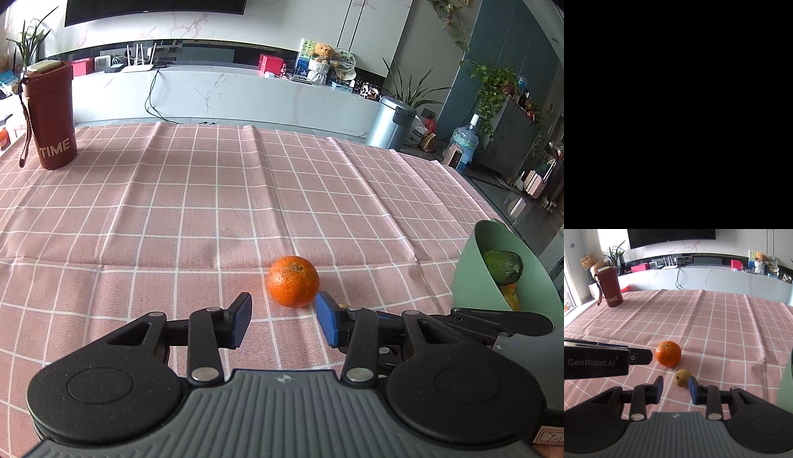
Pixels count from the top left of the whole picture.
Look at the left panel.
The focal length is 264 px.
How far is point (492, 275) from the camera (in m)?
0.184
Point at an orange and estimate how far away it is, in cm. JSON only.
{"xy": [292, 281], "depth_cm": 20.1}
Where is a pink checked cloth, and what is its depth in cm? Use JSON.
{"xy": [211, 197], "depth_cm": 30.1}
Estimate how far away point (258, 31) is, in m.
1.323
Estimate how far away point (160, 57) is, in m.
1.273
